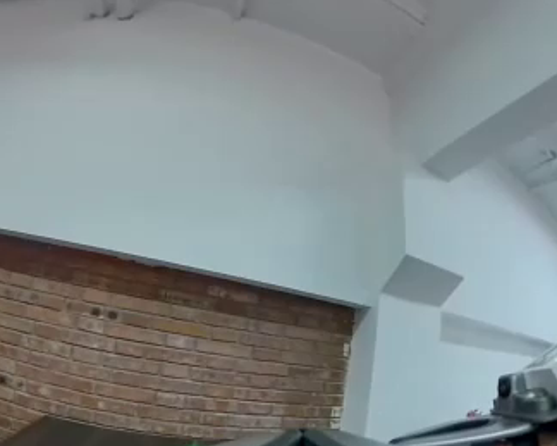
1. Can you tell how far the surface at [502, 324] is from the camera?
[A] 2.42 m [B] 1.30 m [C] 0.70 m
[B]
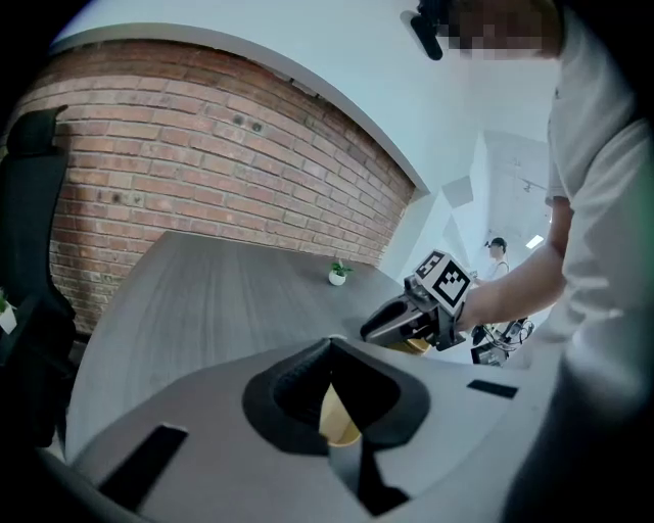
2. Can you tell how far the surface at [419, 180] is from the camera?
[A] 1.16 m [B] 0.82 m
[B]
